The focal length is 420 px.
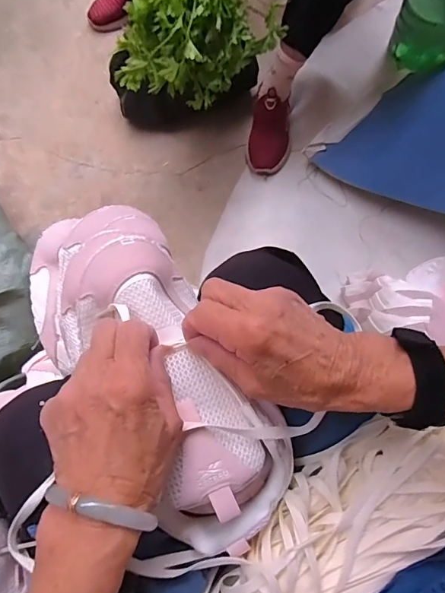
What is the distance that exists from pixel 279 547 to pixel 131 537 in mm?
140

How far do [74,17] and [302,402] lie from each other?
3.988ft

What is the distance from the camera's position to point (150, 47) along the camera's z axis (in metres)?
0.677

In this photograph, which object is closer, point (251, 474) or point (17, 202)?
point (251, 474)

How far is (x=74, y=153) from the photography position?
94.3 centimetres

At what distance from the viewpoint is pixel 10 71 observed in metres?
1.031

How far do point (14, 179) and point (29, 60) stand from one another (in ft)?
1.126

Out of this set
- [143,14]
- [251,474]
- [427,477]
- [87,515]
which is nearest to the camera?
[87,515]

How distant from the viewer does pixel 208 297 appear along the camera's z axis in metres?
0.283

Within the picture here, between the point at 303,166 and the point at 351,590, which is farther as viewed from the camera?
the point at 303,166

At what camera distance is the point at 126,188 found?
91.2 centimetres

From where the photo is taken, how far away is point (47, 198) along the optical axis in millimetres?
904

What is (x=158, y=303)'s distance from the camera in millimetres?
312

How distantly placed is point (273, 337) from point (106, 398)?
10.3cm

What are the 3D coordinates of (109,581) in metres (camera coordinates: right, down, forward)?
(-0.058, 0.148, 0.216)

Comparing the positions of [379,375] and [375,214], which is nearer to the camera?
[379,375]

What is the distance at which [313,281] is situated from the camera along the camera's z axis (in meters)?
0.435

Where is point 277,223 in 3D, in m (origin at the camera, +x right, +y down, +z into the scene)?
(0.115, -0.154, 0.898)

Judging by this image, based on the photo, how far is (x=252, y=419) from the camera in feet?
0.954

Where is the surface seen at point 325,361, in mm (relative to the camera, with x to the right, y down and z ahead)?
(63, 40, 260)

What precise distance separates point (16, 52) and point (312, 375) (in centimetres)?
117.1

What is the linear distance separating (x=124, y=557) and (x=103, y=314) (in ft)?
0.529

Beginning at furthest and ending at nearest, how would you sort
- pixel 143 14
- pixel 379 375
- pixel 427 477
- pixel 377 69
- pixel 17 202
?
pixel 377 69 > pixel 17 202 > pixel 143 14 > pixel 427 477 > pixel 379 375
